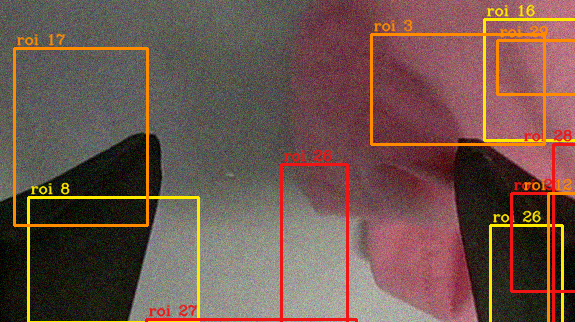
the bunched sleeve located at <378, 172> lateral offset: Right by 2.0 centimeters
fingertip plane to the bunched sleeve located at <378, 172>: 1.0 centimeters
